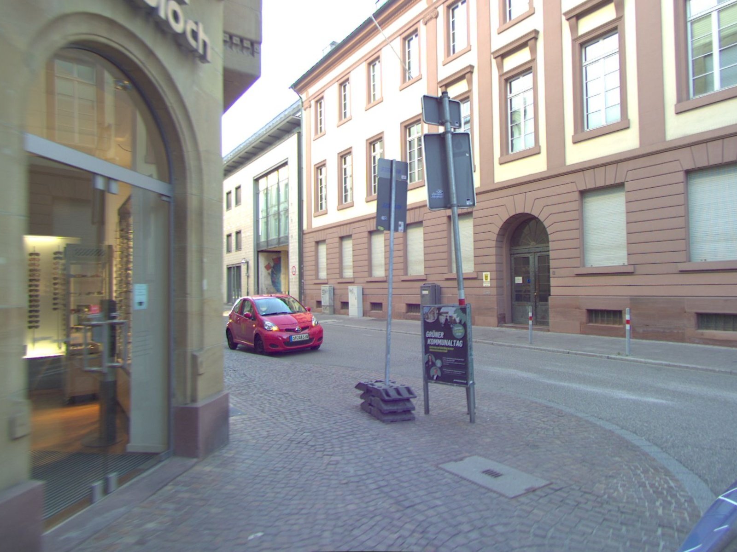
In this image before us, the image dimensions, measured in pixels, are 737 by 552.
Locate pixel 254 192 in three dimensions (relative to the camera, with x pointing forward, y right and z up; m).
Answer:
(34.80, -8.68, 6.11)

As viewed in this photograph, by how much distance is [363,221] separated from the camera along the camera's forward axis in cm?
2242

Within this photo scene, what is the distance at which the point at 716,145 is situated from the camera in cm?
1059

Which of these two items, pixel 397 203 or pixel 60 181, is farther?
pixel 60 181

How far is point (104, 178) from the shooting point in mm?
3193

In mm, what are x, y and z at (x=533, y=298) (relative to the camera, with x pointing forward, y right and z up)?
(15341, 5508, -729)

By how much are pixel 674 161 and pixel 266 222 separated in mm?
26403

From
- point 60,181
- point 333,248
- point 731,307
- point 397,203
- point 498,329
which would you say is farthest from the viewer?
point 333,248

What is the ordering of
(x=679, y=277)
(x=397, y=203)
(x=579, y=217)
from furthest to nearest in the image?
(x=579, y=217), (x=679, y=277), (x=397, y=203)

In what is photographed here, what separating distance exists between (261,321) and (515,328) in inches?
326

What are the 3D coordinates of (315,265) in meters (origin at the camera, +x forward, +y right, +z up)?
(26.57, -3.08, 0.61)

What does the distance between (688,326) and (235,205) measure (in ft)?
110

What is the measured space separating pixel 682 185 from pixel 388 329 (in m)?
9.70

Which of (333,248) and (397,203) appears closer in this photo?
(397,203)

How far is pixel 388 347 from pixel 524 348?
335cm

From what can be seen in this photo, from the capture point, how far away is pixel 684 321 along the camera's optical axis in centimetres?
1112

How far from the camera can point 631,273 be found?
1215 cm

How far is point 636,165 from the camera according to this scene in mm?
12056

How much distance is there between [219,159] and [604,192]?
1187cm

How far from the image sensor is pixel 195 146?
4013 mm

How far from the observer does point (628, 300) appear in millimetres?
12199

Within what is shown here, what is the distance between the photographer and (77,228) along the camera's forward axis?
7.13 metres

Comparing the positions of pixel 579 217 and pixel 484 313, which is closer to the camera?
pixel 579 217
